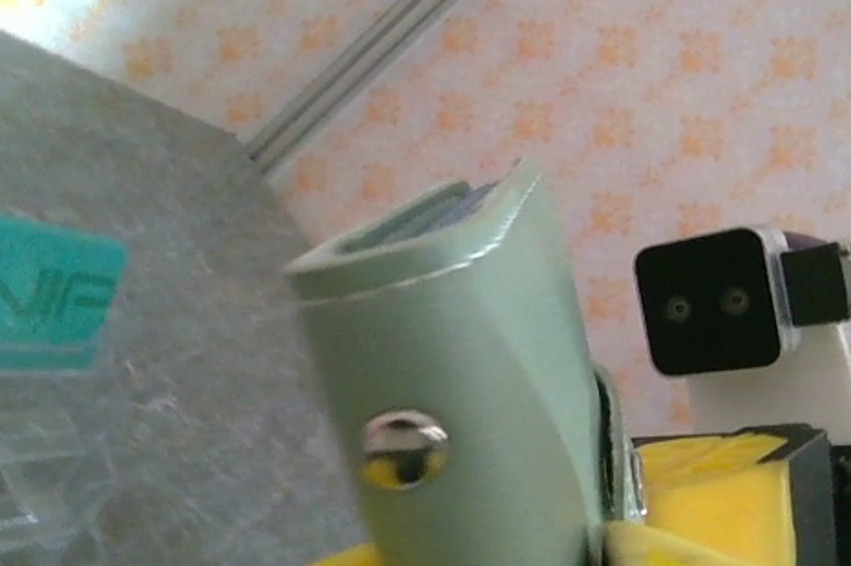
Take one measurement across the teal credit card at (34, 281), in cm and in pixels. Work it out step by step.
True size ≈ 5.8 cm
Edges: (34, 223), (34, 371)
Apparent size = 371 - 223 = 148 px
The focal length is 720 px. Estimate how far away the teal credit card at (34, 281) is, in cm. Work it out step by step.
Depth = focal length · true size / apparent size = 720 · 5.8 / 148 = 28.2 cm
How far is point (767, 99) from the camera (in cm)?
73.1
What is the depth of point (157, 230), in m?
0.56
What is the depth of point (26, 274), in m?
0.26
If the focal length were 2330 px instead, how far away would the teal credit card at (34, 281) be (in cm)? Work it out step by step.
Depth = focal length · true size / apparent size = 2330 · 5.8 / 148 = 91.3 cm
